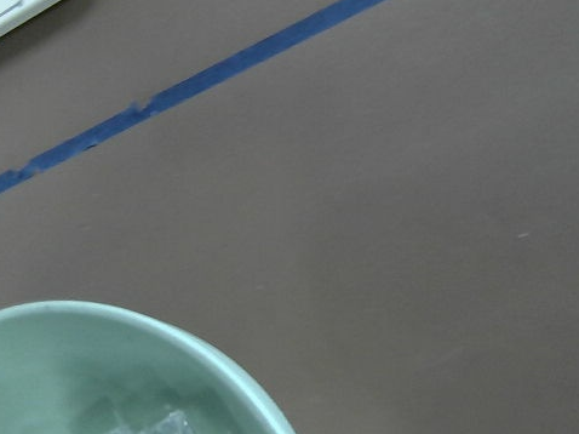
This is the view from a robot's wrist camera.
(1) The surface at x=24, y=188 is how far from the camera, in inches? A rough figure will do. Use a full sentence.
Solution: From where the picture was taken, the surface at x=24, y=188 is about 12 inches away.
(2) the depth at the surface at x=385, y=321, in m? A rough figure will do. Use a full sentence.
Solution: Relative to the camera, the surface at x=385, y=321 sits at a depth of 0.24 meters.
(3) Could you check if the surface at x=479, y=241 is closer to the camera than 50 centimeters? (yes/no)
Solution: Yes
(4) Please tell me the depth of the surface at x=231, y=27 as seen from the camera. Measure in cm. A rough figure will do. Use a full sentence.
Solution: In camera coordinates, the surface at x=231, y=27 has a depth of 28 centimeters.
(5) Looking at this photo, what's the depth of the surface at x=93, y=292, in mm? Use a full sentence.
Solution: Along the camera's viewing axis, the surface at x=93, y=292 is 285 millimeters out.
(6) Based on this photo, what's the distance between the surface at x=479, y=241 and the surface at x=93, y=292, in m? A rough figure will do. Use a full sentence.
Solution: The surface at x=93, y=292 lies at a distance from the surface at x=479, y=241 of about 0.19 meters.
